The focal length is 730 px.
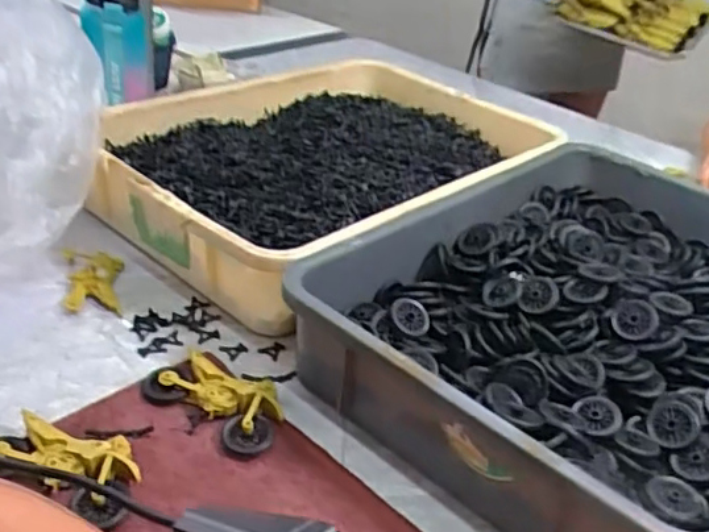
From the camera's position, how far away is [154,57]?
114.5 cm

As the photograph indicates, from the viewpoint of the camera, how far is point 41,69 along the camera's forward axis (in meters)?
0.694

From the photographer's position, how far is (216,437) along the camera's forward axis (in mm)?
546

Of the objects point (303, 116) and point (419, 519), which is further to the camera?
point (303, 116)

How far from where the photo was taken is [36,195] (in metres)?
0.663

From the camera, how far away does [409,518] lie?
0.512 meters

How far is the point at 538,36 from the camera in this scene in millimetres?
1595

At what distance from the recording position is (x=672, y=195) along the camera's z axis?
851 mm

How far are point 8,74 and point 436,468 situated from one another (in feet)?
1.723

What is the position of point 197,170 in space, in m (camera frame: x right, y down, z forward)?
(-0.168, -0.102, 0.784)

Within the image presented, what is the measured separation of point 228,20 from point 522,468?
1.217 meters

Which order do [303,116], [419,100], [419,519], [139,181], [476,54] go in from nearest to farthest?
1. [419,519]
2. [139,181]
3. [303,116]
4. [419,100]
5. [476,54]

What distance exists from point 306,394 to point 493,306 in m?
0.193

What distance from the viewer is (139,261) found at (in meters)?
0.747

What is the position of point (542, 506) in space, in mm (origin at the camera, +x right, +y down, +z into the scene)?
(120, 153, 468)

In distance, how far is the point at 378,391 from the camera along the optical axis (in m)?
0.549

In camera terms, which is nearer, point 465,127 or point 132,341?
point 132,341

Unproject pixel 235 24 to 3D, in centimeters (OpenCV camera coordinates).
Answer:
(-23.7, -48.1, 146.0)

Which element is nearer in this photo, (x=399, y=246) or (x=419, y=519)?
(x=419, y=519)

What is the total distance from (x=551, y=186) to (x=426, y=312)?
30.6cm

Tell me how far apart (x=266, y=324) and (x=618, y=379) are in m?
0.305

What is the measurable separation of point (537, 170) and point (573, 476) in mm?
482

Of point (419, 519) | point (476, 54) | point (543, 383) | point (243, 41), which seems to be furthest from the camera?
point (476, 54)
